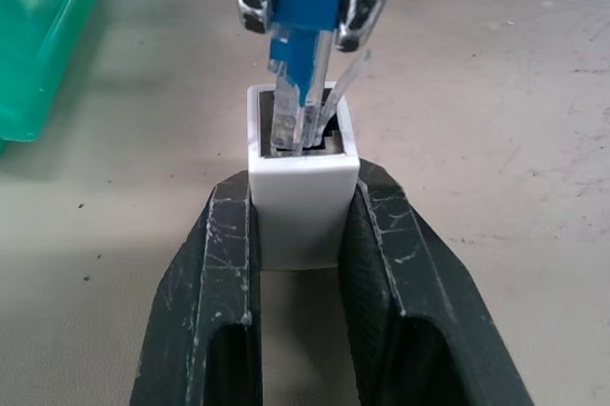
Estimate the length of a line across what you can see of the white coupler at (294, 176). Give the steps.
True size ≈ 1.8 cm
Edge pixels: (249, 176), (357, 176)
Size in the image = 357 - 249 = 108 px
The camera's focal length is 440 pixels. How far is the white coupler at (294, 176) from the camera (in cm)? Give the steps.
Depth = focal length × true size / size in the image = 440 × 1.8 / 108 = 7.3 cm
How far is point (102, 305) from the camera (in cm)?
9.0
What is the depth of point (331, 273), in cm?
9.1
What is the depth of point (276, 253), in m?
0.087
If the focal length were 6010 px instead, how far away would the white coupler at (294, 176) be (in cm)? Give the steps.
Depth = focal length × true size / size in the image = 6010 × 1.8 / 108 = 100.2 cm
